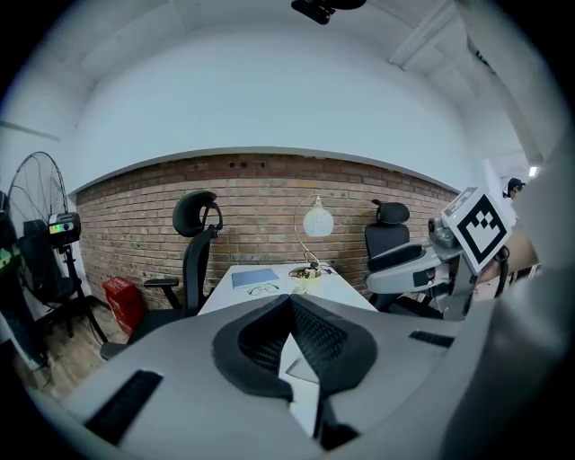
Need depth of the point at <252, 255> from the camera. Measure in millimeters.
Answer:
The depth of the point at <252, 255> is 841 mm.
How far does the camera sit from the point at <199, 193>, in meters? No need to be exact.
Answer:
From the viewpoint of this photo, the point at <199, 193> is 0.41 m away.
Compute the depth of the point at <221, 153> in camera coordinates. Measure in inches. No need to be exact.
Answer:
The z-distance from the camera to the point at <221, 153> is 27 in.
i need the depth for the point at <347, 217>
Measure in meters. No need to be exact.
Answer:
The point at <347, 217> has a depth from the camera of 0.90 m.
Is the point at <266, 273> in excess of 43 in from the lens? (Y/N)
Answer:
N
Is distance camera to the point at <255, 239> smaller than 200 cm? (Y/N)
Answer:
Y
